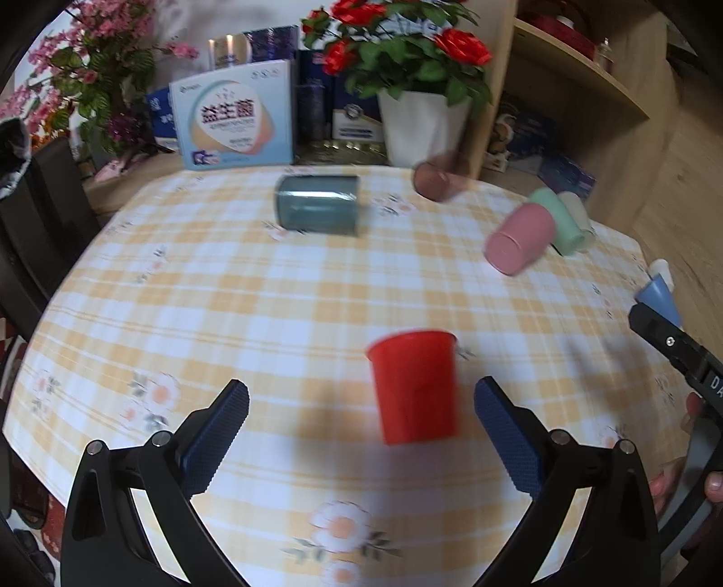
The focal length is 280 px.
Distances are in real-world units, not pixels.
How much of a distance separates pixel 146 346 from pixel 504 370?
13.30 inches

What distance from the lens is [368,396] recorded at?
203 millimetres

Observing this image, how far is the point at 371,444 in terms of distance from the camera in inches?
7.03

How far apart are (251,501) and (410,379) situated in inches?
5.43

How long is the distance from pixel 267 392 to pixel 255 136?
521mm

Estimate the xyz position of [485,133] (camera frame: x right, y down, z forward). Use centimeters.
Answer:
(21.7, -28.9, 38.6)

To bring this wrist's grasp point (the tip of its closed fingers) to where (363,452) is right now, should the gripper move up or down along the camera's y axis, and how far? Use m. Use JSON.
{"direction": "down", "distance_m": 0.072}

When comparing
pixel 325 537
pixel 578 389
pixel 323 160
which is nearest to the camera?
pixel 325 537

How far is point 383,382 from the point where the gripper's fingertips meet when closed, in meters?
0.05

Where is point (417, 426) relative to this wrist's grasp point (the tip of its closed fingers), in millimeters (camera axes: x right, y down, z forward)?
(36, 44, 28)

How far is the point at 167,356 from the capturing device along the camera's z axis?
203 millimetres

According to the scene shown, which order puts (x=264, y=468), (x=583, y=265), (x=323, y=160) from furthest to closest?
1. (x=323, y=160)
2. (x=583, y=265)
3. (x=264, y=468)

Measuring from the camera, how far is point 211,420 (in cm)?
7.6

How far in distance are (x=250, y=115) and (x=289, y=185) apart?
12.61 inches

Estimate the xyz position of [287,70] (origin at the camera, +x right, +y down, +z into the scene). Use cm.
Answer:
(-13.7, -43.0, 37.5)

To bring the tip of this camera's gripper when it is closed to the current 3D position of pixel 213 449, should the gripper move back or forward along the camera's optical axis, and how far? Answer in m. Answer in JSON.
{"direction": "back", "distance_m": 0.057}

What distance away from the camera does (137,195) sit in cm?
40.2

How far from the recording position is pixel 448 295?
0.28m

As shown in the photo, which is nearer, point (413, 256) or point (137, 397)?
point (137, 397)

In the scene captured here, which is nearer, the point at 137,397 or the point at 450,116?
the point at 137,397

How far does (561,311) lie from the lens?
0.28 metres

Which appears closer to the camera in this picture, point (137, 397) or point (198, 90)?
point (137, 397)

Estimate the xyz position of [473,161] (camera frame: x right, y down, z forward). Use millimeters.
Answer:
(208, -253, 434)

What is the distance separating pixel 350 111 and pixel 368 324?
61.3 centimetres

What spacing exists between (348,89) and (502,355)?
0.44 metres

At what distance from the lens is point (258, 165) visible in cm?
53.4

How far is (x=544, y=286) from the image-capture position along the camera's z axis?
0.30 metres
